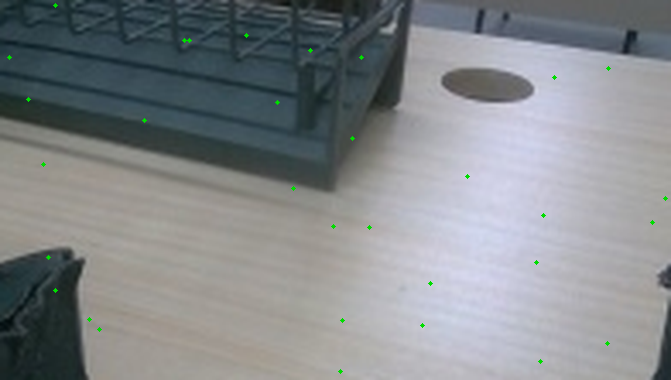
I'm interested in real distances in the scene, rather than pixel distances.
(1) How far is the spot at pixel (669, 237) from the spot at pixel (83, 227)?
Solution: roughly 8.8 inches
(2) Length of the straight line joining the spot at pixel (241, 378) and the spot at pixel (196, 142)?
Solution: Approximately 5.4 inches.
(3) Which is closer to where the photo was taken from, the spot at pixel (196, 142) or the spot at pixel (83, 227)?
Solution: Going with the spot at pixel (83, 227).
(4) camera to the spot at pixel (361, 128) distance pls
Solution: Roughly 14.3 inches.
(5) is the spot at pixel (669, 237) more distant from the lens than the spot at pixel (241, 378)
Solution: yes
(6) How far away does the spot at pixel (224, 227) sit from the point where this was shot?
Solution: Around 11.0 inches.
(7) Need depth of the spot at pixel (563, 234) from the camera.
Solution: Maybe 11.3 inches.
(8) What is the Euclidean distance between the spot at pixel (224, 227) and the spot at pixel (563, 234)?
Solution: About 5.1 inches, straight-line.
